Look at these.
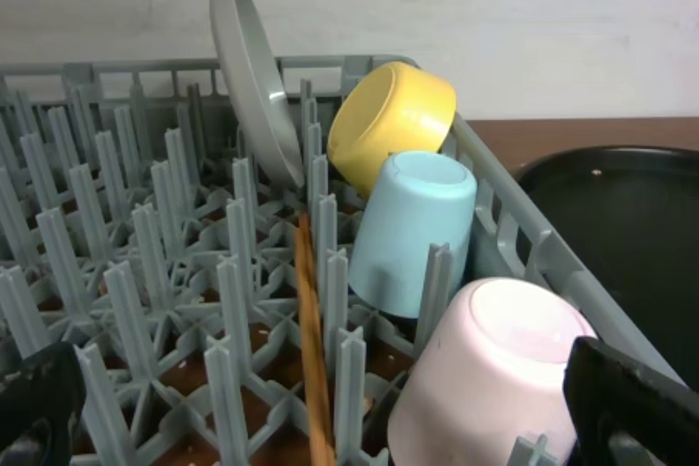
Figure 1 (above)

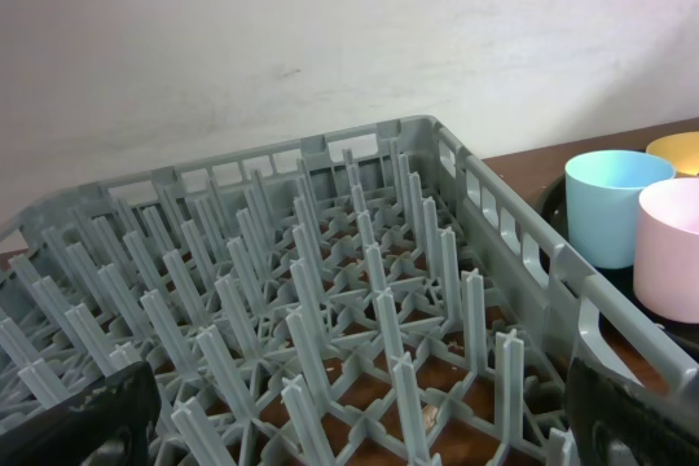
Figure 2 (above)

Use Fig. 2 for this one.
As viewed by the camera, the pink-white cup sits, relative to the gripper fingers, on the right.
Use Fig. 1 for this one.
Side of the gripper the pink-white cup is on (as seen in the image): right
